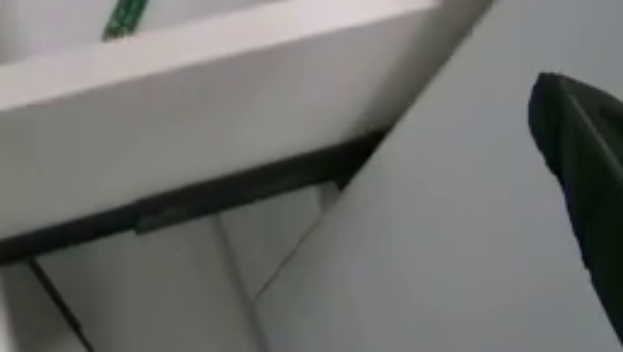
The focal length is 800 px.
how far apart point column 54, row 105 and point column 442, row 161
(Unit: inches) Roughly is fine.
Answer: approx. 6 inches
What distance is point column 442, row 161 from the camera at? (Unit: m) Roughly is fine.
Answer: approx. 0.33 metres
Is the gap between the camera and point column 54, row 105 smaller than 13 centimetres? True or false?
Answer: false
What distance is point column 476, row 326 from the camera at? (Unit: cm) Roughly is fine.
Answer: approx. 34 centimetres
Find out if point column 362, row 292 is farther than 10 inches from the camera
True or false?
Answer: true
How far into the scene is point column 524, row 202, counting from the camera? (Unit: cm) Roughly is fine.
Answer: approx. 29 centimetres
